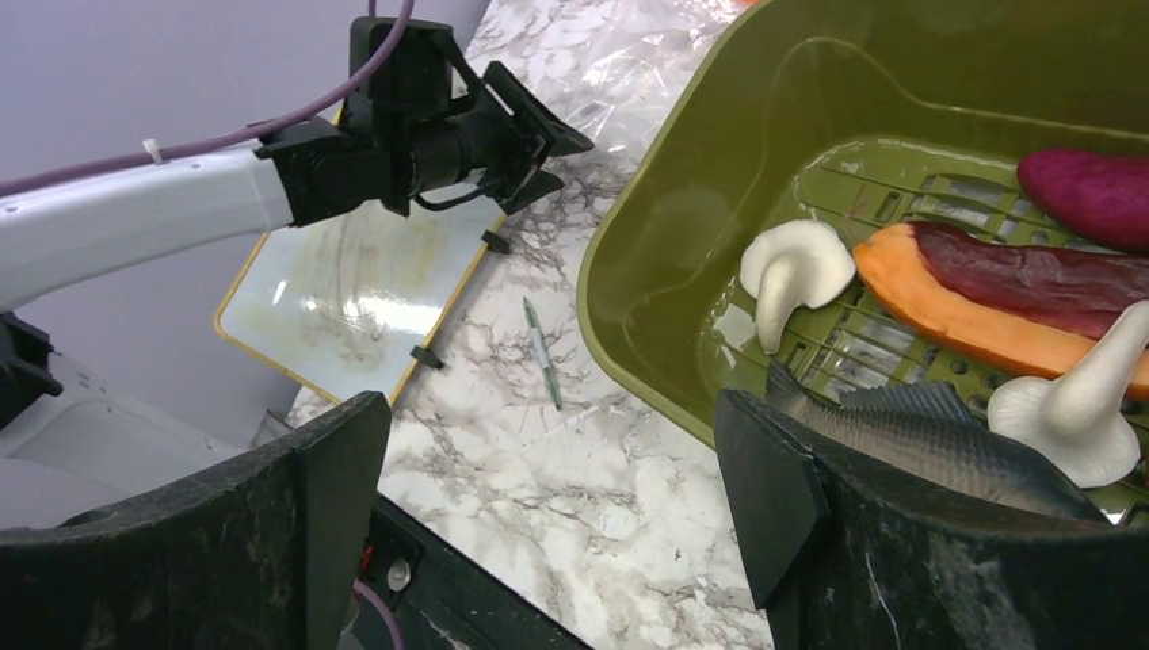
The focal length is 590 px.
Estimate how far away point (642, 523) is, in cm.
46.0
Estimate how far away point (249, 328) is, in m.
0.626
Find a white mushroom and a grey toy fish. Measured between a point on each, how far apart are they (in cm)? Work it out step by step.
White mushroom: at (796, 271), depth ≈ 40.0 cm
Grey toy fish: at (907, 425), depth ≈ 33.5 cm
Gap in the image plane ≈ 10.3 cm
Depth gap = 40.0 - 33.5 = 6.5 cm
Straight-line distance = √(gap in the image plane² + depth gap²) = √(10.3² + 6.5²) = 12.2 cm
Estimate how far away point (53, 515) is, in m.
0.659
